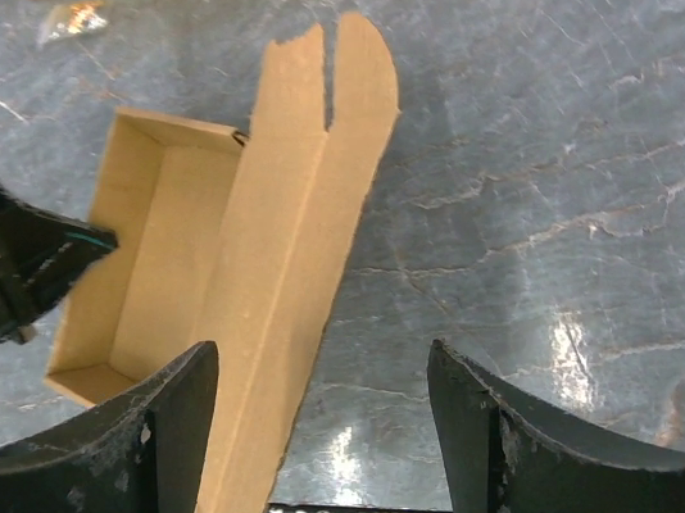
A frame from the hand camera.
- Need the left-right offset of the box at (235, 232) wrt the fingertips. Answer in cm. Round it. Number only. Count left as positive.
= 5
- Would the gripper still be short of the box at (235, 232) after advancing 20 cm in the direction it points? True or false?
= False.
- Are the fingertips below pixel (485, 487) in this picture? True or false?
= False.
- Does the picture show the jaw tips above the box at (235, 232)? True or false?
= False.
